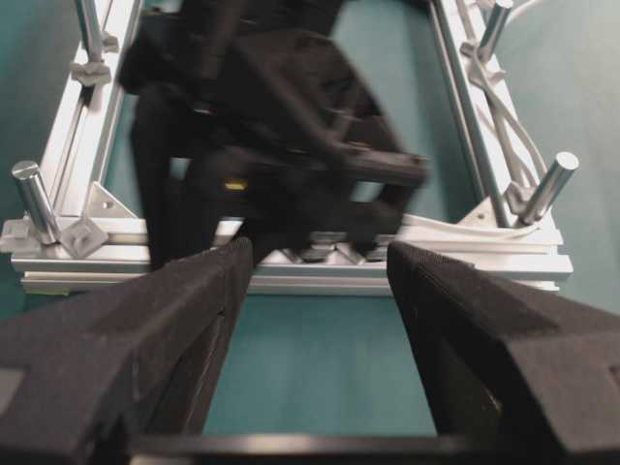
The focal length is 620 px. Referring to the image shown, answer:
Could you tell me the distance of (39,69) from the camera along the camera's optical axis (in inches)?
17.72

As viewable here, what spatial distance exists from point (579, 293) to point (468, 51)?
0.196 metres

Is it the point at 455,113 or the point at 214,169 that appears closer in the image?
the point at 214,169

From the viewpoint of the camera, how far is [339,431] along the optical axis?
1.002ft

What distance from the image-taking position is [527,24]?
538mm

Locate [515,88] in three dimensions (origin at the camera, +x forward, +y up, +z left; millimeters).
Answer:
(482, 111, -170)

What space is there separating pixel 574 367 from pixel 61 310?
0.070 meters

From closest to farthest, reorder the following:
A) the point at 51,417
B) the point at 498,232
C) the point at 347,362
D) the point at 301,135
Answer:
the point at 51,417
the point at 301,135
the point at 347,362
the point at 498,232

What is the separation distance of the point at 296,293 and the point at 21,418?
285mm

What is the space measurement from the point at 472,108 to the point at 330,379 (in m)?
0.220

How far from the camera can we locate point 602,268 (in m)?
0.380

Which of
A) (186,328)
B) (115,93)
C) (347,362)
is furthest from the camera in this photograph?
(115,93)

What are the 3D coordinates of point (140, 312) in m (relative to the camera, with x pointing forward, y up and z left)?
(0.091, -0.012, 0.023)

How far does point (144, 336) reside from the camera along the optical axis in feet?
0.270

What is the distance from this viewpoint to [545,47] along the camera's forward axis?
51.8 cm

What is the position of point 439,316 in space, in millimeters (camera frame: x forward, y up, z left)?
(111, -15, -25)

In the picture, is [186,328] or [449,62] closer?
[186,328]

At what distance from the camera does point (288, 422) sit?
30.6 cm

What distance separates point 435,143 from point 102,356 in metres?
0.388

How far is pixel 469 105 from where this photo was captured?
1.424 feet

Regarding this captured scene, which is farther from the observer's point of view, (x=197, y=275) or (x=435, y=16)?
(x=435, y=16)

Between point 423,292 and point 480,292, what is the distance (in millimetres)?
20

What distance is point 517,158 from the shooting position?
39.7 cm
